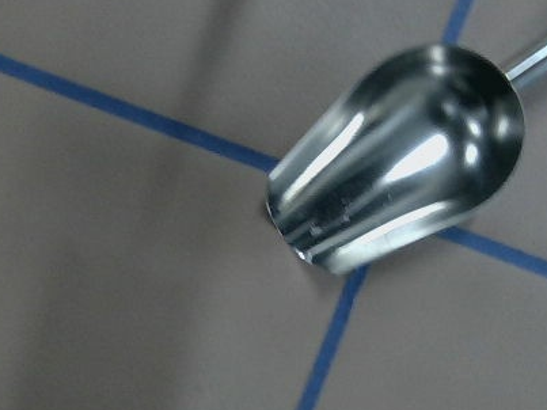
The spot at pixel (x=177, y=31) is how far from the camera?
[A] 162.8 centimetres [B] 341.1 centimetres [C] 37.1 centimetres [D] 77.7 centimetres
[C]
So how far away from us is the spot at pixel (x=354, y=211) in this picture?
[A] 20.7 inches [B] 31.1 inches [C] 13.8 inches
[C]
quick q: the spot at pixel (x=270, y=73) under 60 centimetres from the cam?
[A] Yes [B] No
[A]
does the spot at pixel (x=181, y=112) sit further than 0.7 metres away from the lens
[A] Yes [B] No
[B]
